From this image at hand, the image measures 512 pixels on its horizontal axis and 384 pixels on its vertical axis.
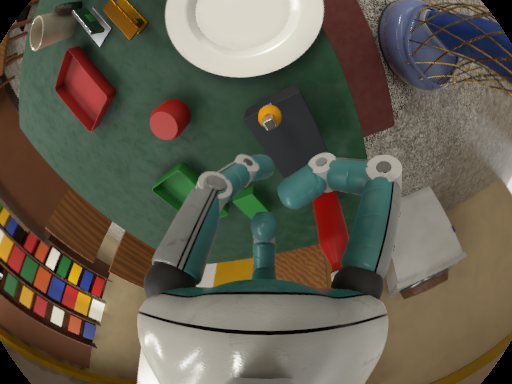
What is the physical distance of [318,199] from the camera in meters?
0.397

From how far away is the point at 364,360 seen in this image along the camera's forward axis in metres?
0.023

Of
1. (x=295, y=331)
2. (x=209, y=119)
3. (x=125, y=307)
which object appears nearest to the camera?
(x=295, y=331)

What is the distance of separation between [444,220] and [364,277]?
6.802ft

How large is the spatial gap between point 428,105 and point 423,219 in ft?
3.544

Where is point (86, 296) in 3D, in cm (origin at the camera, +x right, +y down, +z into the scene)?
(-295.7, 182.3, 169.4)

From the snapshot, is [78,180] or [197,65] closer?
[197,65]

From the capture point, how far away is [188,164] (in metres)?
0.388

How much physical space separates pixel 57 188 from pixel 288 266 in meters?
2.759

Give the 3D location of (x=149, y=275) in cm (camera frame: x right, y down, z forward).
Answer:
(-3.4, 2.7, 4.6)

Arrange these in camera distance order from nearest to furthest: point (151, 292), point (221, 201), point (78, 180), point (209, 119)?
point (151, 292)
point (221, 201)
point (209, 119)
point (78, 180)

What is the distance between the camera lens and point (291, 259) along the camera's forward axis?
1296 mm

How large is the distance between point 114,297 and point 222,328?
172.51 inches

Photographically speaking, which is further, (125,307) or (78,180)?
(125,307)

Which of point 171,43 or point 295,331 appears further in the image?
point 171,43

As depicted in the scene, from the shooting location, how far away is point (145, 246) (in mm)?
1281

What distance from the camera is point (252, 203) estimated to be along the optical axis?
428mm

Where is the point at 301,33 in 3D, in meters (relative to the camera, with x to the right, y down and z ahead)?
(0.064, -0.222, 0.174)

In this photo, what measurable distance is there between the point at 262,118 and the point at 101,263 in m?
4.084

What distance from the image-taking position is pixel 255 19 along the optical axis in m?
0.170

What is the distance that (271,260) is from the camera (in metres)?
0.131

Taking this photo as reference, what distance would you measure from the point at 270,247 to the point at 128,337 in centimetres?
459.8

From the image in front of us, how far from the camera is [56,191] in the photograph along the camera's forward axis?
118.1 centimetres
